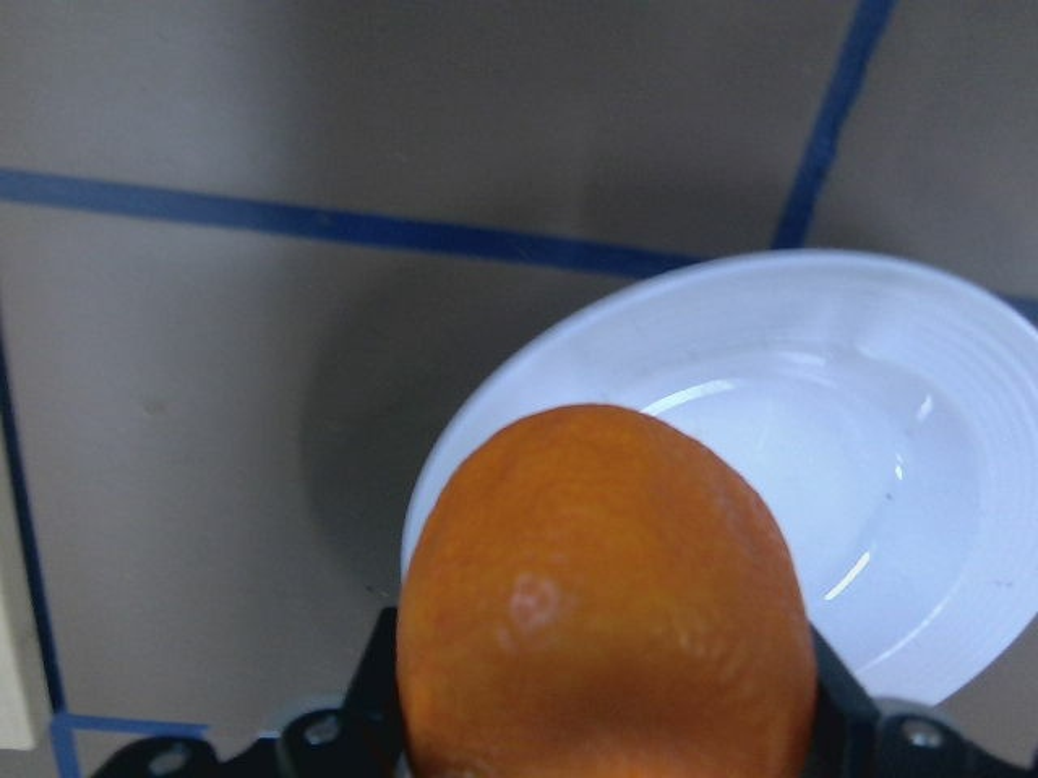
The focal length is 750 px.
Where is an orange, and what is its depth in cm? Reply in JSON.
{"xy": [604, 623], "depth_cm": 11.0}
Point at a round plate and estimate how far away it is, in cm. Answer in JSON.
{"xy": [863, 384], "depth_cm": 23.9}
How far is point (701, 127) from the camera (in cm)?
21.6
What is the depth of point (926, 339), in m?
0.218
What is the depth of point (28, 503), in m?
0.264
